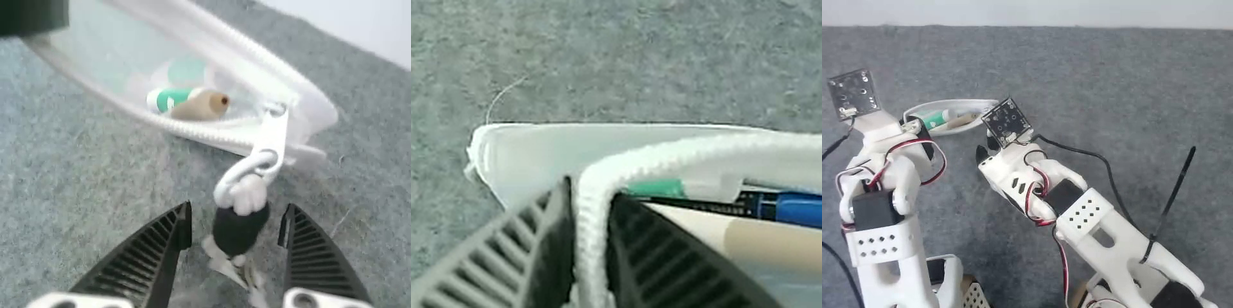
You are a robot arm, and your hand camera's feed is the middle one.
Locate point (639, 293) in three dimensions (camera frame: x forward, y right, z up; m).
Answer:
(0.111, 0.004, -0.022)

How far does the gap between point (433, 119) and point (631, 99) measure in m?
0.090

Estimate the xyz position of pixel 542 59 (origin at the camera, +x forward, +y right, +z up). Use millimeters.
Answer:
(333, -35, 45)

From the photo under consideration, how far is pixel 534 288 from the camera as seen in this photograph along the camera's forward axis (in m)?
0.110

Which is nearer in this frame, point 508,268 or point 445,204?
point 508,268

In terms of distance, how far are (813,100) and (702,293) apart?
24.6 cm

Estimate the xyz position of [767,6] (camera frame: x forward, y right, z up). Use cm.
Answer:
(35.5, 7.9, 7.7)

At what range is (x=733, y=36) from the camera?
0.346 meters

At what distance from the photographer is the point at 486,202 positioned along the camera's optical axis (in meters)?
0.301

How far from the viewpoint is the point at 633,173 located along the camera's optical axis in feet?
0.471

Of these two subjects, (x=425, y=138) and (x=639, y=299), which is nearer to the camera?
(x=639, y=299)

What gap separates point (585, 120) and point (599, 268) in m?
0.193

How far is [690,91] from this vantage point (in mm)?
331

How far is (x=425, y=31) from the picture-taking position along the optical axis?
0.335m

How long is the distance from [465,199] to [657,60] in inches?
4.42

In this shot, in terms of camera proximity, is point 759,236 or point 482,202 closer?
point 759,236

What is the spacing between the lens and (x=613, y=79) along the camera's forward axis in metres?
0.331

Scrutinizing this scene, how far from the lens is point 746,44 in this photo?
0.344 m

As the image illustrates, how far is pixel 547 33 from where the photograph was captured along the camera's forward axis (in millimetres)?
339

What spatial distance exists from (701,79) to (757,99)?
0.096 feet

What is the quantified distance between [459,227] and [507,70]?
0.259 ft
